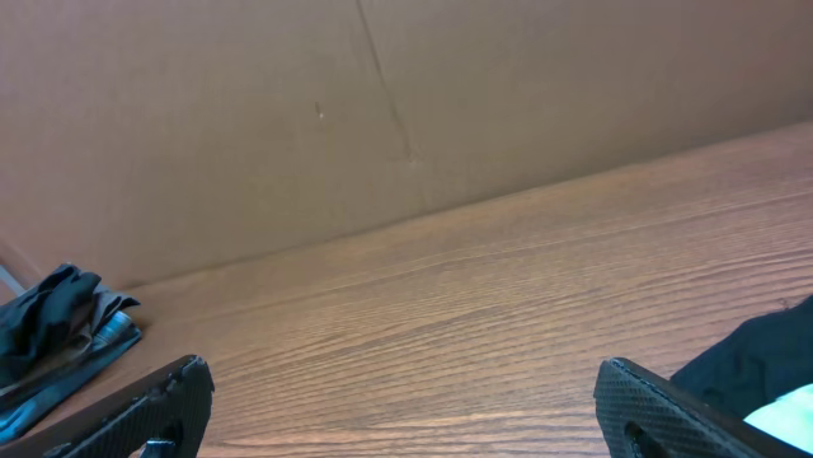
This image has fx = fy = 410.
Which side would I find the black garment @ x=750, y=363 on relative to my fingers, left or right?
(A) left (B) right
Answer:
(B) right
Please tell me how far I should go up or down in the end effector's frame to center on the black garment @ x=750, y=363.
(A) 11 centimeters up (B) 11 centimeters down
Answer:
(B) 11 centimeters down
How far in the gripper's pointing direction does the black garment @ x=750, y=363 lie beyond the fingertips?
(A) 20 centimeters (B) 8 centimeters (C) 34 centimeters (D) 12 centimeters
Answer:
(D) 12 centimeters
